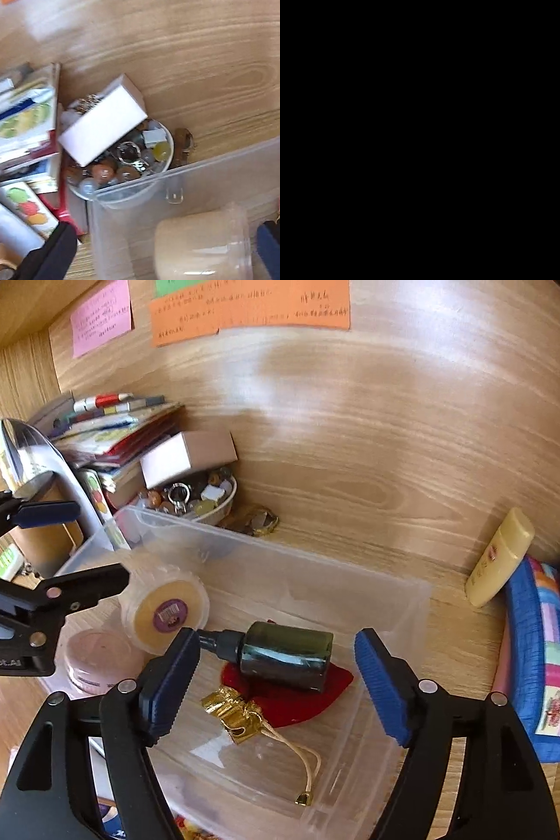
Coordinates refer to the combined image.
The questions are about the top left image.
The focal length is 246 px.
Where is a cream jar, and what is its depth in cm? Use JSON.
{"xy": [200, 251], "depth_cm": 15.2}
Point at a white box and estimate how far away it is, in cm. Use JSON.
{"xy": [104, 123], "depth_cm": 18.8}
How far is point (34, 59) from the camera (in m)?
0.197
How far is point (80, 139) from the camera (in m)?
0.191
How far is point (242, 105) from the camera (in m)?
0.307
